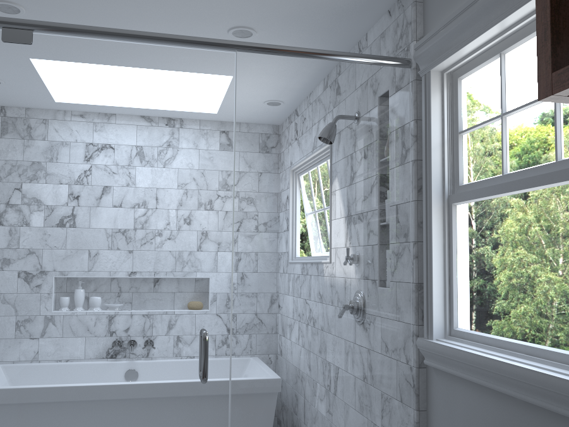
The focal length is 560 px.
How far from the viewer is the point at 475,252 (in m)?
13.1

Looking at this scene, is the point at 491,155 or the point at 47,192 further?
the point at 491,155

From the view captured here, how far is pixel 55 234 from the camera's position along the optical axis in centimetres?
608

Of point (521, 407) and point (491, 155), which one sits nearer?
point (521, 407)

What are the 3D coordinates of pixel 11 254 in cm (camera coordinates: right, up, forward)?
(-288, -43, 589)

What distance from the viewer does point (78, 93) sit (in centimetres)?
679

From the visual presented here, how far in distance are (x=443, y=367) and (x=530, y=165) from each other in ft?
40.7

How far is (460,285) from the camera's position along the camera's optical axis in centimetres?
468

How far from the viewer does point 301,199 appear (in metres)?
14.7

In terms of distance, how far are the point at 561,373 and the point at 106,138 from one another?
622cm

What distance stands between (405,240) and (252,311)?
1949 millimetres

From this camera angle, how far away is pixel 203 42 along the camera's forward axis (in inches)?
82.0

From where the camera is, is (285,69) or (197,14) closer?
(197,14)

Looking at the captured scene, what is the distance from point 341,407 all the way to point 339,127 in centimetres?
313

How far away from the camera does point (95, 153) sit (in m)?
6.66

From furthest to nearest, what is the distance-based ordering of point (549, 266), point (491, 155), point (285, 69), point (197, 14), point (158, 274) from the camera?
point (491, 155)
point (549, 266)
point (285, 69)
point (158, 274)
point (197, 14)

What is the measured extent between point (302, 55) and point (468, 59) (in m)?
0.61

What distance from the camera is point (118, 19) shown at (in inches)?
105

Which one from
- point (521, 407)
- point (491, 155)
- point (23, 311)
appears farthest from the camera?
point (491, 155)

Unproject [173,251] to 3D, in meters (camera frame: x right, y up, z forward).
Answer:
(-1.25, -0.43, 6.29)

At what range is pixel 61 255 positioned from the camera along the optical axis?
19.6 ft

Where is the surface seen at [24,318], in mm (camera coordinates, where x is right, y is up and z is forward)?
(-2601, -1054, 5598)

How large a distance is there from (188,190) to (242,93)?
4.48 feet
